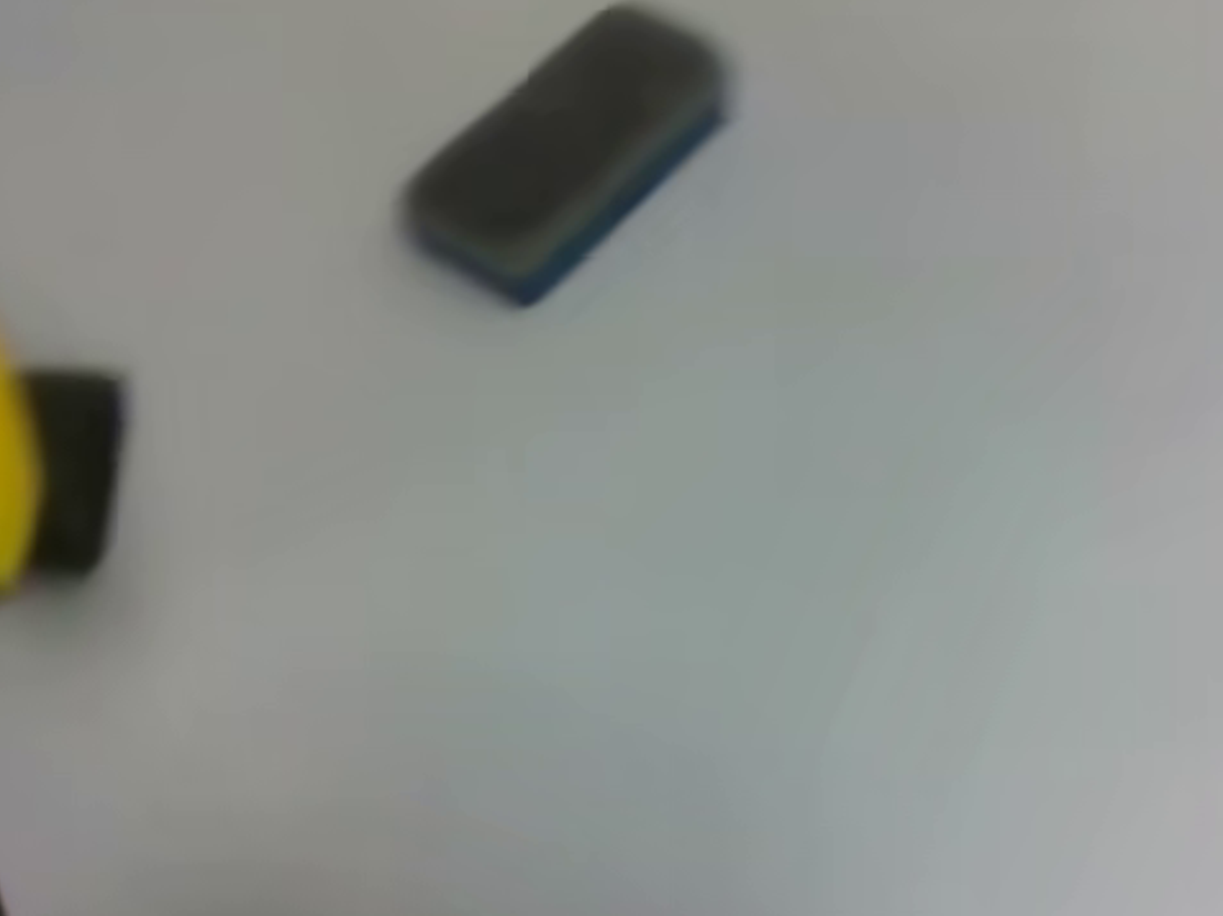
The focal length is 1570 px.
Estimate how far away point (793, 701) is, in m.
0.408
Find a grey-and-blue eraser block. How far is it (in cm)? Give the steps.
Pixel: (560, 160)
Endpoints: (516, 93), (630, 211)
Apparent size = √((630 − 516)² + (211 − 93)²) = 164 px
Real size ≈ 5.5 cm
Depth = focal length × real size ÷ apparent size = 1570 × 5.5 ÷ 164 = 52.7 cm
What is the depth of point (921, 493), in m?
0.440
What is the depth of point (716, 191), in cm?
50.4
